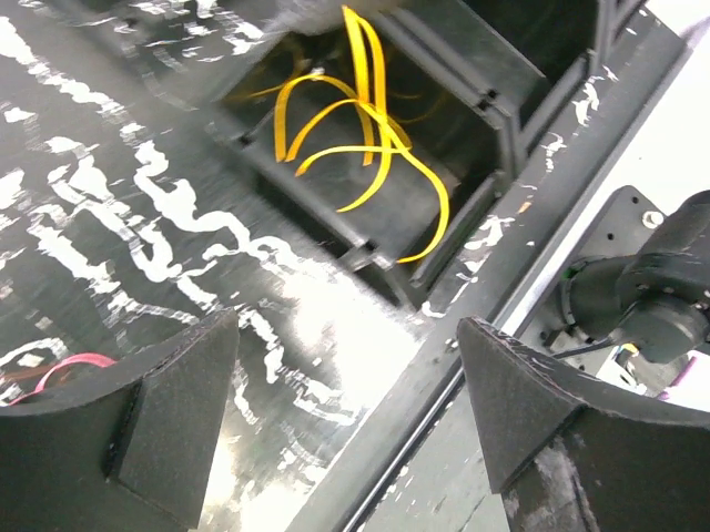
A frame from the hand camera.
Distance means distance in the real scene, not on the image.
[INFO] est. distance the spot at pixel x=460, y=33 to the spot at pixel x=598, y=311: 24 centimetres
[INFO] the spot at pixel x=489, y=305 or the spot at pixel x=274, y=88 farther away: the spot at pixel x=489, y=305
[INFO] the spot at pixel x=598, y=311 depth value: 30 centimetres
